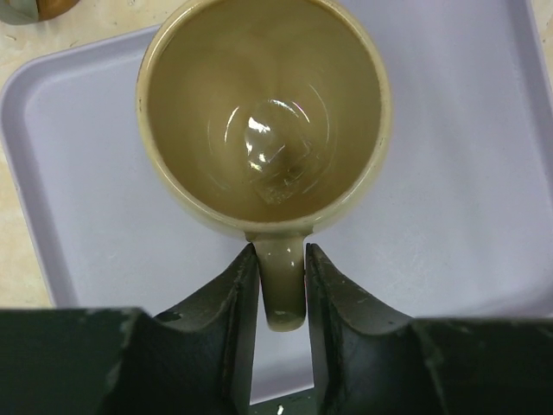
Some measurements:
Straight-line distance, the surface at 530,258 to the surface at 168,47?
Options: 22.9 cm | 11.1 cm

22.9 cm

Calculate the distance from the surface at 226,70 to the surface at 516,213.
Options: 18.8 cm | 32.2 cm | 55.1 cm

18.8 cm

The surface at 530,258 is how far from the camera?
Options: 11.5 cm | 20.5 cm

20.5 cm

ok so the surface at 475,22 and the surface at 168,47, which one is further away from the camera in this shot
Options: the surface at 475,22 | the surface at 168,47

the surface at 475,22

